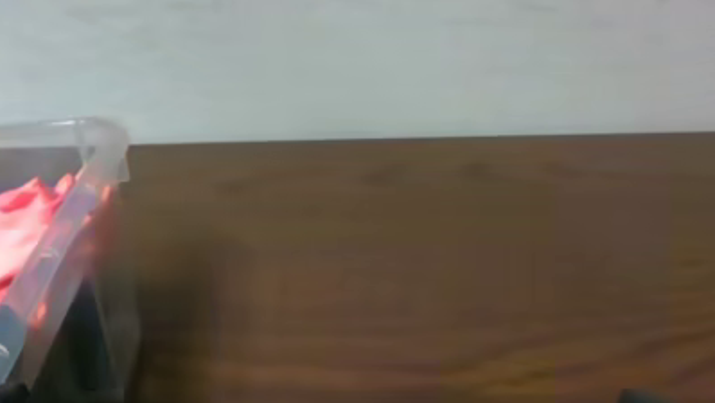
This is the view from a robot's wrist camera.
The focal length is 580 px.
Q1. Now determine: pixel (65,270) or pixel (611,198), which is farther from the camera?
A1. pixel (611,198)

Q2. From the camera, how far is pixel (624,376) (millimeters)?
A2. roughly 324 mm

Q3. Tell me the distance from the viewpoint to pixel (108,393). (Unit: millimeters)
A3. roughly 307 mm

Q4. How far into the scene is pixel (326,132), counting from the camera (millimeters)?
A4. roughly 620 mm

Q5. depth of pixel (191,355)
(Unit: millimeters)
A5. roughly 344 mm

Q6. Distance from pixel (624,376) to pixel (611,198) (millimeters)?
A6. roughly 206 mm

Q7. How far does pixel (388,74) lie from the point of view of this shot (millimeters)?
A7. roughly 589 mm

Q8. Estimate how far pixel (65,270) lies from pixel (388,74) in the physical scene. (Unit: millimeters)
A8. roughly 427 mm

